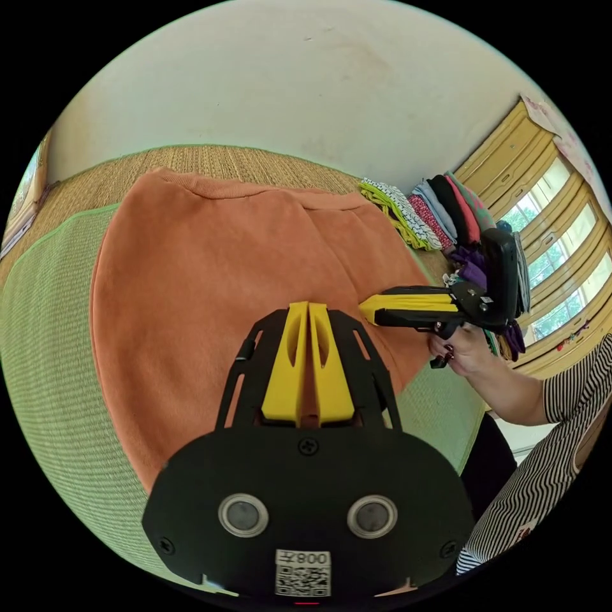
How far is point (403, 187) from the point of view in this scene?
34.44 inches

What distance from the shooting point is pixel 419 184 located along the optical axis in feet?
2.45

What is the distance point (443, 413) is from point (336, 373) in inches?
14.86

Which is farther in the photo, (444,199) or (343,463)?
(444,199)

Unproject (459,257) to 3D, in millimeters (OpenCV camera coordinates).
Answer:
(676, -244, 611)

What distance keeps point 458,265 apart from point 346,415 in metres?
0.92

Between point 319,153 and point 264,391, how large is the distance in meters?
0.80

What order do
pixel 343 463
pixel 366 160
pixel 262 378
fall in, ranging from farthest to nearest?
pixel 366 160 → pixel 262 378 → pixel 343 463

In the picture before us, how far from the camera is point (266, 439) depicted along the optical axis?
0.05 metres

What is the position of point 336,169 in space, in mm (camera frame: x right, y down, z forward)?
(122, -613, 623)

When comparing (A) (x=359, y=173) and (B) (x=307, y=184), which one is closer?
(B) (x=307, y=184)

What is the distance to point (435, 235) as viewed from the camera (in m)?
0.65

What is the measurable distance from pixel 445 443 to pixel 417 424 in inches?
4.75

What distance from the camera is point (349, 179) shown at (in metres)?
0.62

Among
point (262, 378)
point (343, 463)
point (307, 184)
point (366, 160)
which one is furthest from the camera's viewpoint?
point (366, 160)

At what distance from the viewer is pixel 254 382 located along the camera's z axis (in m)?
0.07

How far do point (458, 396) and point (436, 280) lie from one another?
434 mm

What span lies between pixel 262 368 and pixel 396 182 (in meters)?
1.21

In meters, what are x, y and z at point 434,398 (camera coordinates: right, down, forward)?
(0.250, 0.171, 0.279)

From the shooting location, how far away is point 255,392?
70 millimetres

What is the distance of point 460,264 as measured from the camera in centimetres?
61.1

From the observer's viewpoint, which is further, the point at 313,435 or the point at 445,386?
the point at 445,386

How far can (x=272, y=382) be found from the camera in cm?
7.4
